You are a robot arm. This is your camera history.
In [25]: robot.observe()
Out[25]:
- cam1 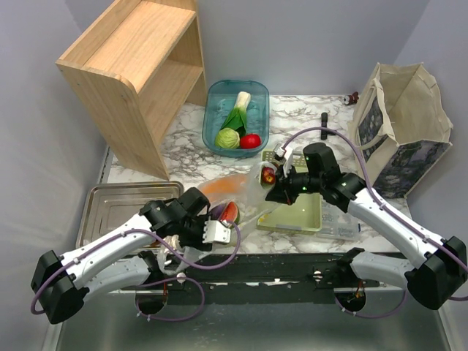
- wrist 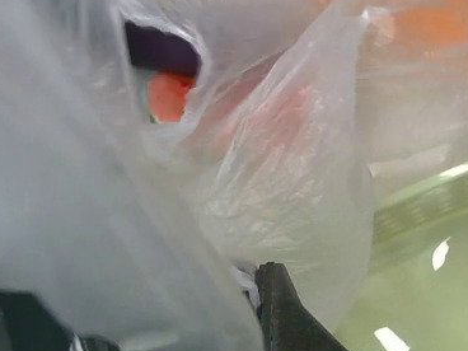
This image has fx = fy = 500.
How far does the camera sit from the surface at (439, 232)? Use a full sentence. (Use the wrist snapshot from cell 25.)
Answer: From the lens, the surface at (439, 232) is about 28.3 cm away.
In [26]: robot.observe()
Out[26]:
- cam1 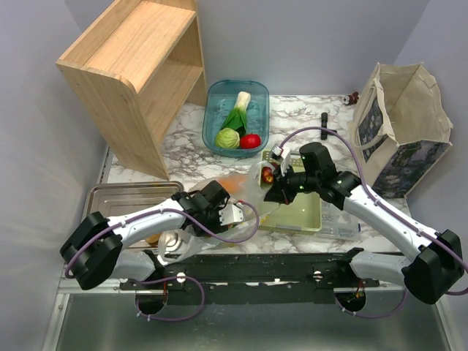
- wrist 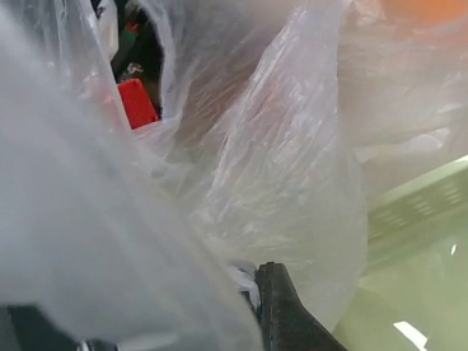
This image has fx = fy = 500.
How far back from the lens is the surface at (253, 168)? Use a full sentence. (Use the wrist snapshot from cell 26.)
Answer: The distance between the lens and the surface at (253, 168) is 20.0 cm.
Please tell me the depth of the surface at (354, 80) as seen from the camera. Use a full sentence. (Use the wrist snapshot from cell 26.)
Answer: The distance between the camera and the surface at (354, 80) comes out to 24.6 cm.
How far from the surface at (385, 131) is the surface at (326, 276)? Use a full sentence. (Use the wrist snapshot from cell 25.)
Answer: The distance of the surface at (326, 276) from the surface at (385, 131) is about 9.1 cm.
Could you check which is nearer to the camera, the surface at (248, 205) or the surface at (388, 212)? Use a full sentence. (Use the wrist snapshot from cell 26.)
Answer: The surface at (248, 205) and the surface at (388, 212) differ in depth, and the closer of them is the surface at (248, 205).
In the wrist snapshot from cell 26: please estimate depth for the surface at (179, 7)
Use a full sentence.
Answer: Along the camera's viewing axis, the surface at (179, 7) is 22.3 cm out.
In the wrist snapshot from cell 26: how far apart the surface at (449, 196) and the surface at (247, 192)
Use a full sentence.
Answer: The surface at (449, 196) and the surface at (247, 192) are 10.5 cm apart.
